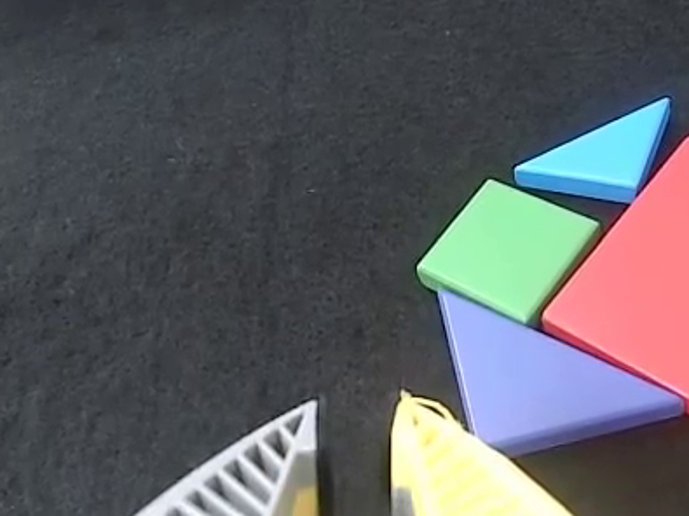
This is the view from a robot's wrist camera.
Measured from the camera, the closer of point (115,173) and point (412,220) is point (412,220).
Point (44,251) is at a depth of 27.2 centimeters.
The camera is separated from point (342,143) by 26.2 centimeters.
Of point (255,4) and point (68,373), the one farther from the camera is point (255,4).
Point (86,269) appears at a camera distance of 26.2 centimeters.
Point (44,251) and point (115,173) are 3.7 centimeters apart.
